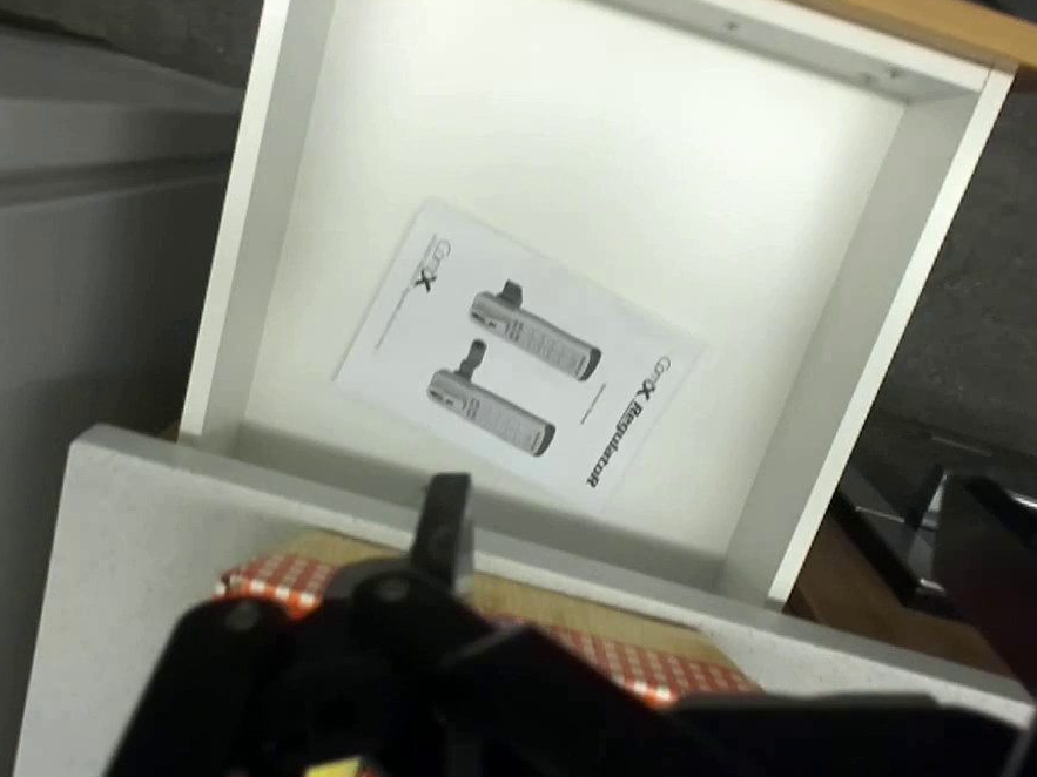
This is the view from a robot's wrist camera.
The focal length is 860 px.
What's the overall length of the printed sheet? About 0.217 m
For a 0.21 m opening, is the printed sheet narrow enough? Yes
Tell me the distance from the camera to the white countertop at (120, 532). About 0.464 m
